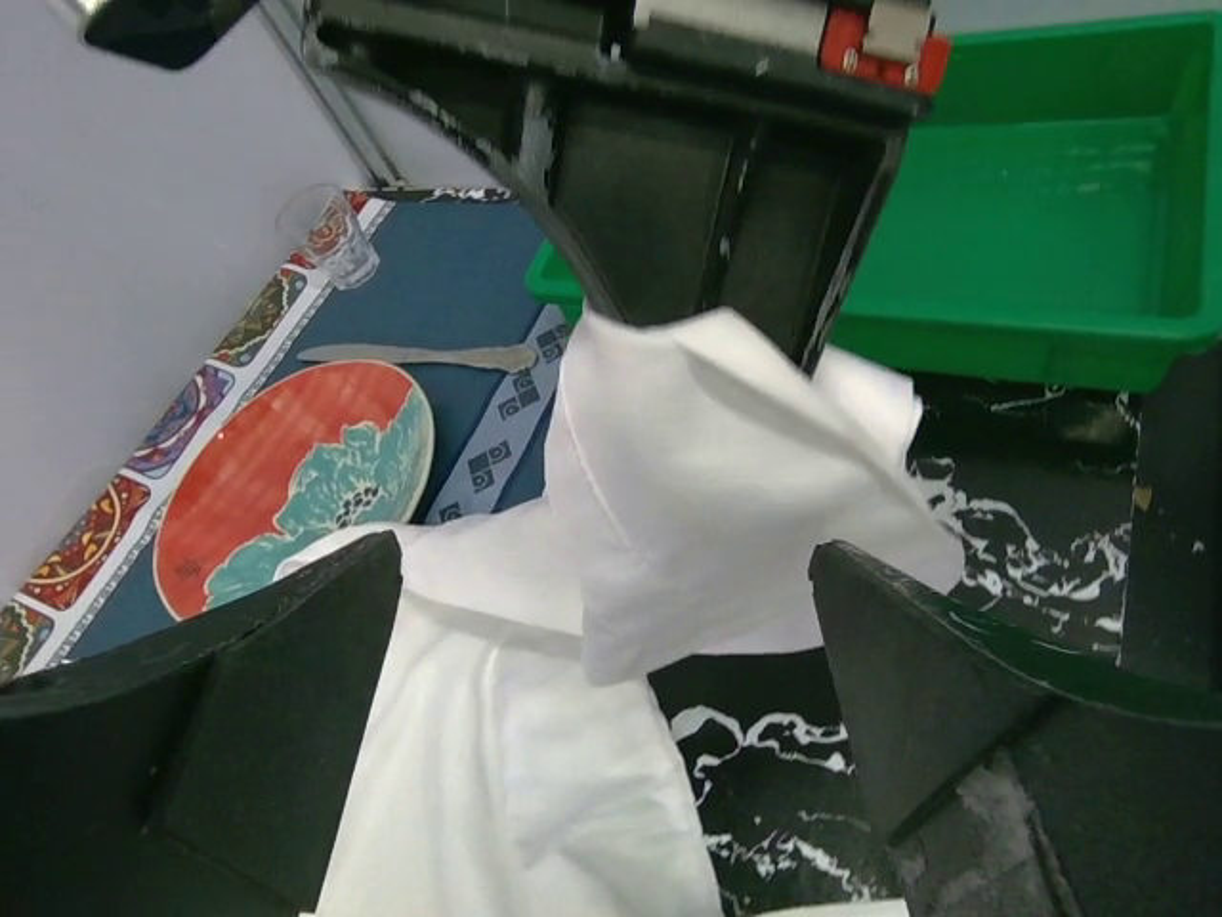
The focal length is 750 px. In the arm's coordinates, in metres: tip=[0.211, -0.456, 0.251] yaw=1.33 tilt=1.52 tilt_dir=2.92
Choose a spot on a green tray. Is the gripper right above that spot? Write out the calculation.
Green tray: pixel (1045, 247)
Going straight down, the gripper lands at: (771, 814)
Gap right in the image ≈ 0.203 m
Gap up in the image ≈ 0.301 m
Image right, in the arm's axes = (cos(yaw), sin(yaw)) = (cos(1.33), sin(1.33)) = (0.238, 0.971)
Image up, in the arm's axes = (-sin(yaw), cos(yaw)) = (-0.971, 0.238)
Move = gap right × image right + gap up × image up = 0.203 × (0.238, 0.971) + 0.301 × (-0.971, 0.238) = (-0.244, 0.269) m
Goal = tip + move = (0.211, -0.456) + (-0.244, 0.269) = (-0.033, -0.187) m
Distance to move = √((-0.244)² + 0.269²) = 0.363 m
Lined up (within 0.02 m)? 0.363 ≥ 0.02, so no
